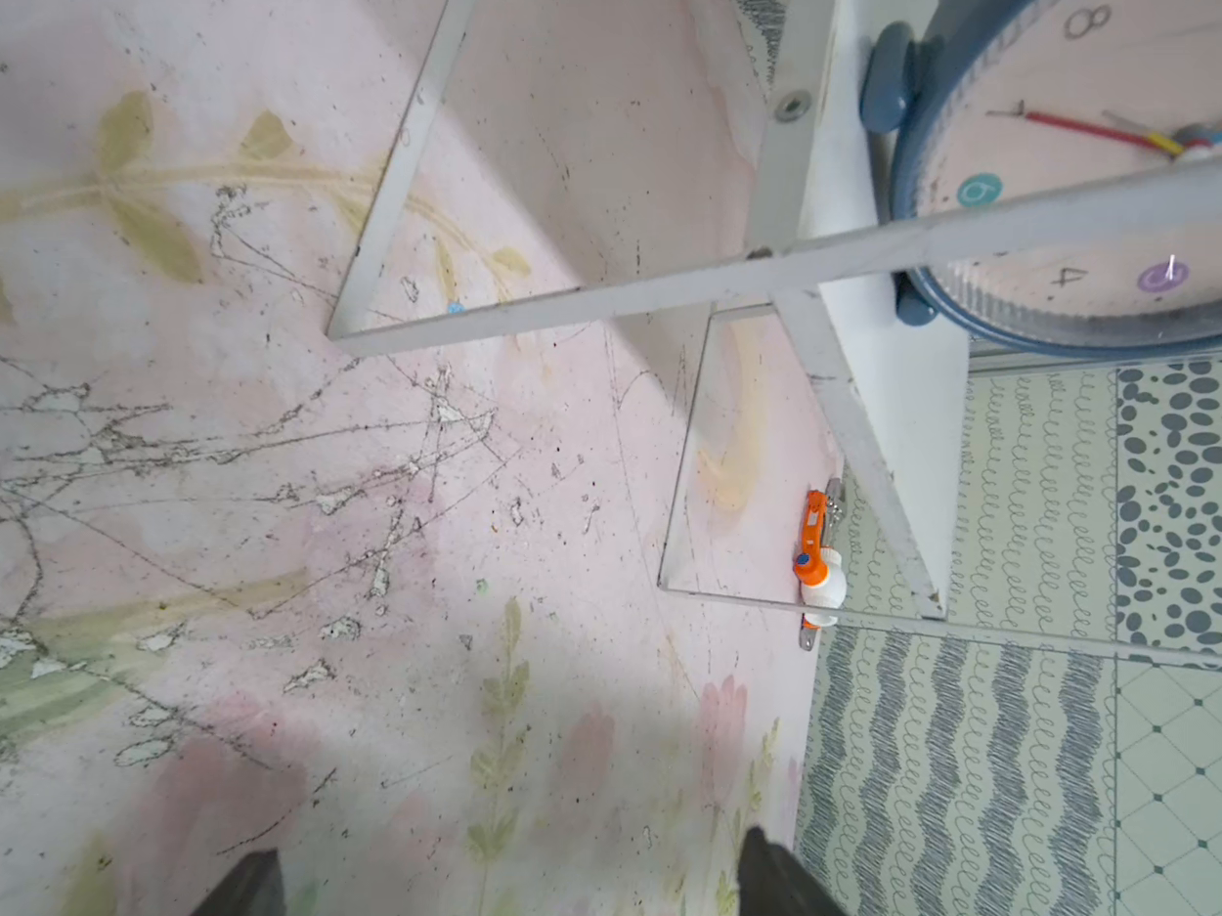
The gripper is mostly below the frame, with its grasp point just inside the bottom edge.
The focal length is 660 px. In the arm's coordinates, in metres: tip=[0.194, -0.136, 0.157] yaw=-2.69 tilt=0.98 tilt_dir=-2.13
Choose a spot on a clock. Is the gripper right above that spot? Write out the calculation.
Clock: at (1091, 63)
Going straight down, the gripper lands at: (110, 703)
Offset right in the picture ≈ 0.123 m
Offset up in the picture ≈ 0.145 m
Picture right, in the arm's axes = (cos(yaw), sin(yaw)) = (cos(-2.69), sin(-2.69)) = (-0.900, -0.436)
Picture up, in the arm's axes = (-sin(yaw), cos(yaw)) = (0.436, -0.900)
Move = offset right × picture right + offset up × picture up = 0.123 × (-0.900, -0.436) + 0.145 × (0.436, -0.900) = (-0.047, -0.184) m
New position = tip + move = (0.194, -0.136) + (-0.047, -0.184) = (0.147, -0.320) m
Distance to move = √((-0.047)² + (-0.184)²) = 0.190 m
Lined up (within 0.02 m)? 0.190 ≥ 0.02, so no
